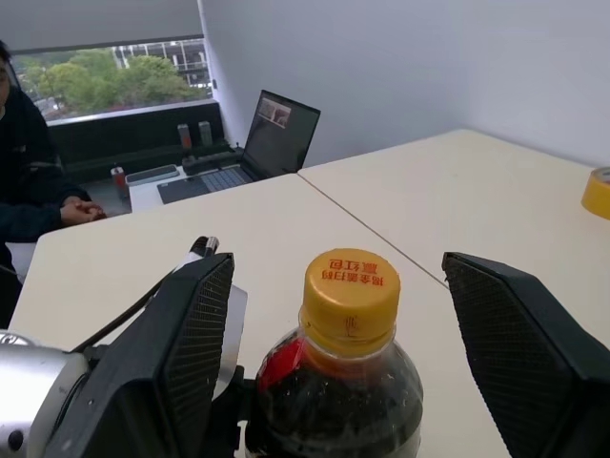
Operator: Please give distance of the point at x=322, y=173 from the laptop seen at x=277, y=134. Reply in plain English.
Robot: My estimate is 34.6 cm.
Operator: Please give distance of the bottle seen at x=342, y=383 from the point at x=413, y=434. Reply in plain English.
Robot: My estimate is 3.3 cm.
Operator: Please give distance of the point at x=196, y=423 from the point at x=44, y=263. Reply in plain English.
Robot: My estimate is 47.9 cm.
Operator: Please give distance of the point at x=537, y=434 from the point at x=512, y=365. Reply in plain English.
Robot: My estimate is 1.2 cm.
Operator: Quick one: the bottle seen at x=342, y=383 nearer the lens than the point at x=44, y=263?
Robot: Yes.
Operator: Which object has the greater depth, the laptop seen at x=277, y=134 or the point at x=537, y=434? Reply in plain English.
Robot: Probably the laptop seen at x=277, y=134.
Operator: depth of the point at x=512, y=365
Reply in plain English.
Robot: The depth is 7.2 cm.
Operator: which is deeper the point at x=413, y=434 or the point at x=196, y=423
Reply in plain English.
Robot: I think the point at x=413, y=434.
